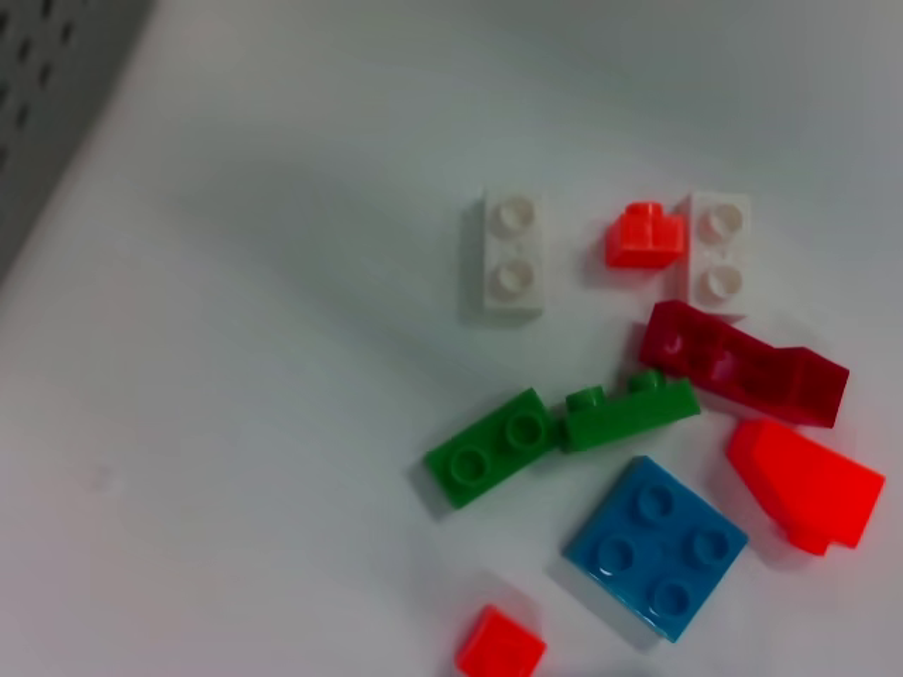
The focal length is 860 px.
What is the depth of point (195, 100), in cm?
22.1
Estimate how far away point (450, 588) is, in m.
0.206
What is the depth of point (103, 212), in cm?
21.5
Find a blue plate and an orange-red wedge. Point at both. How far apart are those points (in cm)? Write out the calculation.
Blue plate: pixel (655, 549), depth ≈ 20.1 cm
Orange-red wedge: pixel (806, 484), depth ≈ 20.1 cm
Offset in the image plane ≈ 3.8 cm
Depth offset = 20.1 − 20.1 = 0.0 cm
Straight-line distance = √(offset in the image plane² + depth offset²) = √(3.8² + 0.0²) = 3.8 cm
